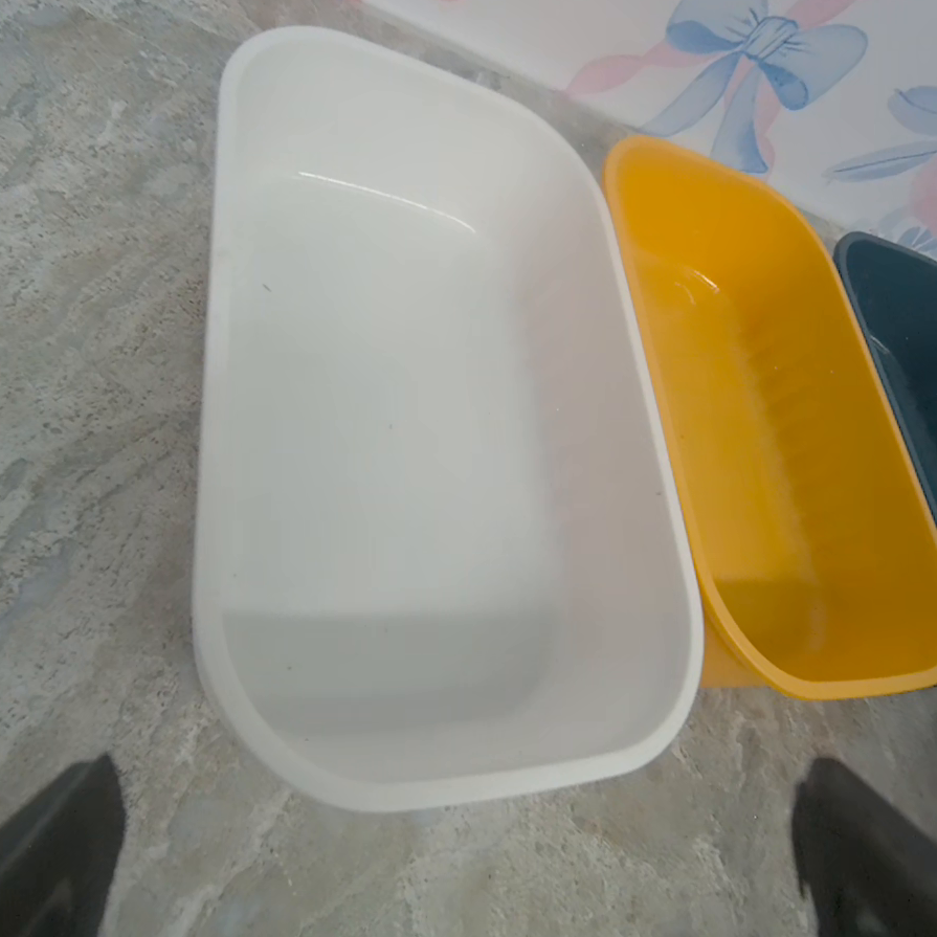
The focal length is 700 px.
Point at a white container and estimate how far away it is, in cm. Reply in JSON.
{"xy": [447, 606], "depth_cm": 26.1}
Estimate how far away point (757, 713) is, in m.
0.32
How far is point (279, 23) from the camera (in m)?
0.35
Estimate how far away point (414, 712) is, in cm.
23.9
